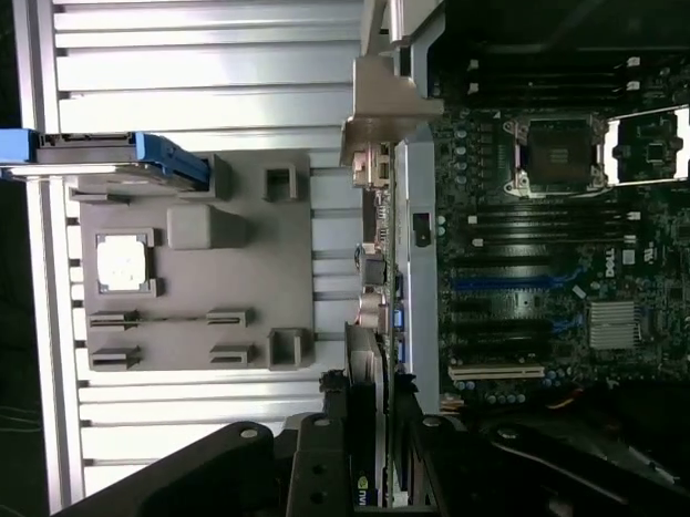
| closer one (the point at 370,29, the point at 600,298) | The point at 370,29. |
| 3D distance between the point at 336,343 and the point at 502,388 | 16.2 cm. |
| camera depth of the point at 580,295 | 40.6 cm. |
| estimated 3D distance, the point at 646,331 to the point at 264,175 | 38.3 cm. |
